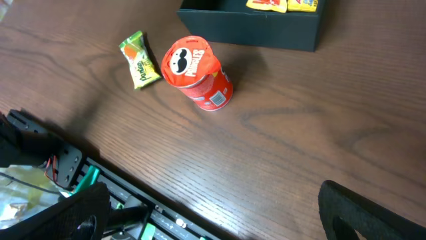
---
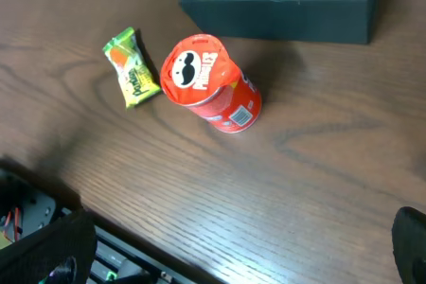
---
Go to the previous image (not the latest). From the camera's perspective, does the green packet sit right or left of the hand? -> left
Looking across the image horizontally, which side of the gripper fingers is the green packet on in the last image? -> left
